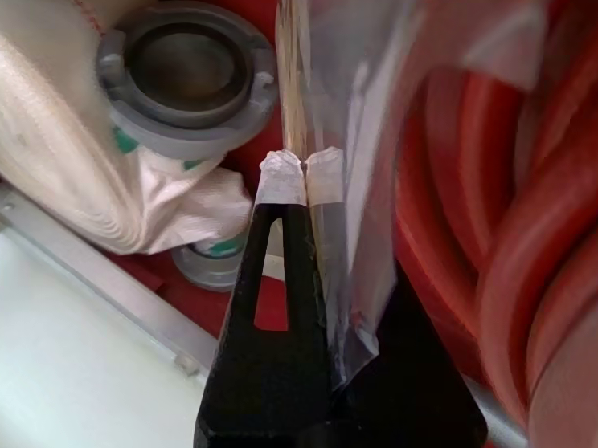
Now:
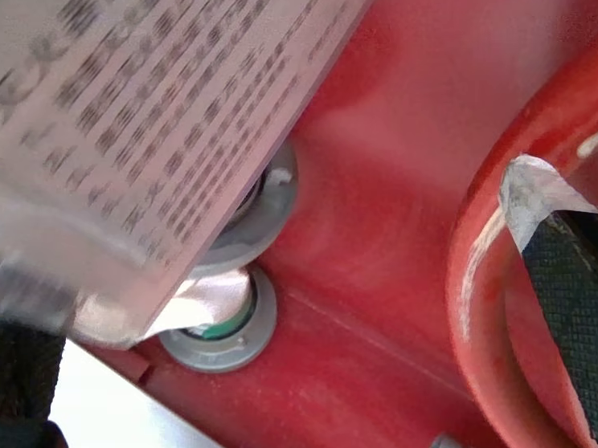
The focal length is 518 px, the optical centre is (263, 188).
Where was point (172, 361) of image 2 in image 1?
[183, 280]
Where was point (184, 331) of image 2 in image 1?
[193, 249]
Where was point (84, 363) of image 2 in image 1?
[106, 267]
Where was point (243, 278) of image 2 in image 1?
[247, 203]
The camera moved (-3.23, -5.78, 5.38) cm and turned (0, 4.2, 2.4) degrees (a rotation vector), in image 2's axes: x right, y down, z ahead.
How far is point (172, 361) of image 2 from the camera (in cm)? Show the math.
In image 1: (183, 280)
Lens distortion: small
Without the rotation = (183, 280) rotated by (0, -4.2, -2.4) degrees = (148, 285)
Parallax in y = 285 − 361 = -76 px
Pixels from centre = 285 − 188 = 97 px
Depth = (focal length × move down − pixels from centre × move ahead) ÷ parallax = (518 × (-5.78) − 97 × 5.38) ÷ (-76) = (-2994.04 − 521.86) ÷ (-76) = -3515.9 ÷ (-76) = 46.3 cm
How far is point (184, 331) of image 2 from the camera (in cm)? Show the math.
In image 1: (193, 249)
Lens distortion: small
Without the rotation = (193, 249) rotated by (0, -4.2, -2.4) degrees = (157, 253)
Parallax in y = 253 − 331 = -78 px
Pixels from centre = 253 − 188 = 65 px
Depth = (focal length × move down − pixels from centre × move ahead) ÷ parallax = (518 × (-5.78) − 65 × 5.38) ÷ (-78) = (-2994.04 − 349.7) ÷ (-78) = -3343.74 ÷ (-78) = 42.9 cm
